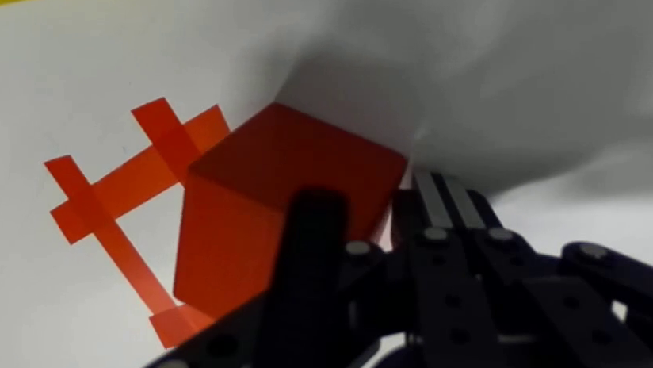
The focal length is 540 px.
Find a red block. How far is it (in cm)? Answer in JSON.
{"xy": [287, 151], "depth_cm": 16.2}
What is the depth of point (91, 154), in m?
0.23
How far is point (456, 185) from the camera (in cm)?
16.0
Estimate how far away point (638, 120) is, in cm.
14.1
